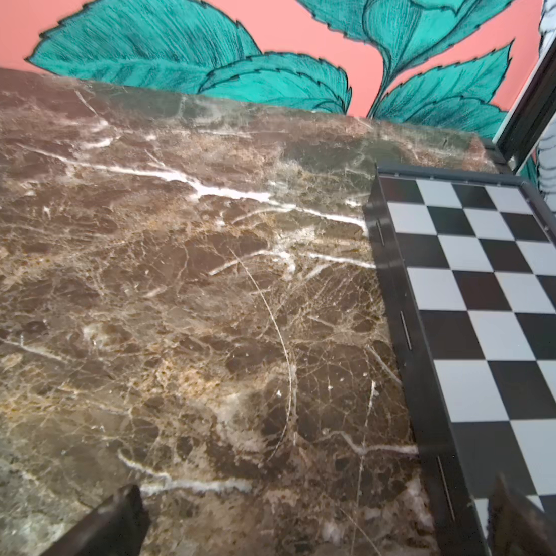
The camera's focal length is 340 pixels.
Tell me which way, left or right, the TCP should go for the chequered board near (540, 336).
right
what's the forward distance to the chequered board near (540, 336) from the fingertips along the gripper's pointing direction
91 millimetres
